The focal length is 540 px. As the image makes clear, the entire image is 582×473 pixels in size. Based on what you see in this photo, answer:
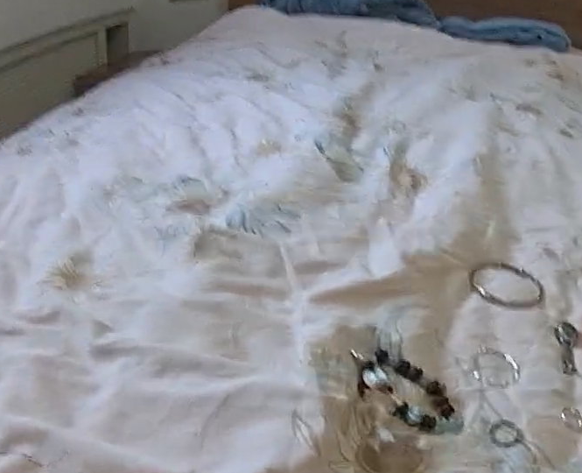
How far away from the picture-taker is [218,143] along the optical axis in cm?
78.0

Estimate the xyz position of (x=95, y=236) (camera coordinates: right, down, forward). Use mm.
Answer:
(-204, -9, 540)

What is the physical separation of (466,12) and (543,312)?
157.1 cm

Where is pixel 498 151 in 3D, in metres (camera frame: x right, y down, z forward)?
(0.296, -0.136, 0.752)

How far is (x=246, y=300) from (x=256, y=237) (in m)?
0.09

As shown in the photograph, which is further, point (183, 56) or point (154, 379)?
point (183, 56)

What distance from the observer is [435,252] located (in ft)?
1.55

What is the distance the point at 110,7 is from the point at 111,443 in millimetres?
2048

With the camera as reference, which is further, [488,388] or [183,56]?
[183,56]

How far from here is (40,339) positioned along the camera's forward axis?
391 mm

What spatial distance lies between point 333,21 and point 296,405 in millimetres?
1386

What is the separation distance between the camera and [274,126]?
2.715 ft

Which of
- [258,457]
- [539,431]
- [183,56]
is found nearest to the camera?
[258,457]

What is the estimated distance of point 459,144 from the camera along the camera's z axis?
75.7cm

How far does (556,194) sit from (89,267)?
561 mm

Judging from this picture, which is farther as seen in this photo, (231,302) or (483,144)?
(483,144)

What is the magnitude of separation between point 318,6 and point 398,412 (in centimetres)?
140.4

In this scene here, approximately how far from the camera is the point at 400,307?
41.5 cm

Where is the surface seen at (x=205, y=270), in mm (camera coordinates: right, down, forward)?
(-71, 26, 446)

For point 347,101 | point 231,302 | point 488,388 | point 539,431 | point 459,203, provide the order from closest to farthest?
point 539,431
point 488,388
point 231,302
point 459,203
point 347,101

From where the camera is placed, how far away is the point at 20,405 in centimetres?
33.1

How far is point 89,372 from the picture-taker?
360mm

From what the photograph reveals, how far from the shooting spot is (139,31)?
213.8cm
